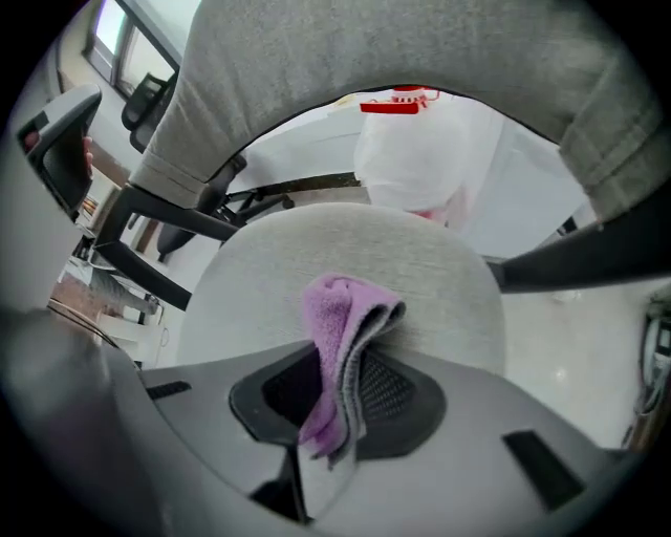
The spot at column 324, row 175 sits 83.7 centimetres from the camera.
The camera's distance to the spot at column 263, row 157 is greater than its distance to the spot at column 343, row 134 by 17.9 centimetres.
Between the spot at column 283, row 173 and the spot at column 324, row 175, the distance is 25.2 centimetres.
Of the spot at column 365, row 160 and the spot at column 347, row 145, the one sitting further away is the spot at column 347, row 145.
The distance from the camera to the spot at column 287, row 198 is 89.5 centimetres.
